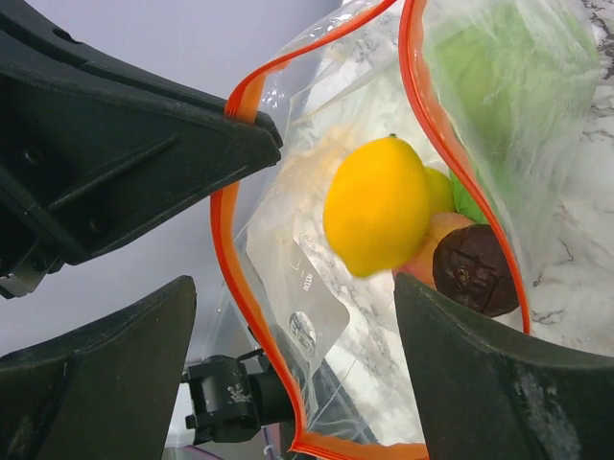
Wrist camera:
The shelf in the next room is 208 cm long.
[request] depth from camera for the yellow fruit at x=376, y=204
[reply] 21.9 cm
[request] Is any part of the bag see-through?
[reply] Yes, the bag's plastic is see-through.
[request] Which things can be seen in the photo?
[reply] There are black gripper parts, a clear bag with orange edging, a yellow lemon-like item, a dark wrinkled round item, other colourful produce-like items and a speckled white surface.
[request] Given 87 cm, is the point at x=142, y=32 nearer the camera than that?
[reply] Yes
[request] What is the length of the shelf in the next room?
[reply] 208 cm
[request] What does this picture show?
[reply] A black robotic gripper is holding open the orange-edged rim of a clear plastic bag with fruit-like items inside.
[request] Of the point at x=578, y=141 and the point at x=103, y=265, which one is farther from the camera?
[reply] The point at x=103, y=265
[request] Report the point-to-point distance between the point at x=142, y=32 and the yellow fruit at x=376, y=204.
[reply] 41.3 cm
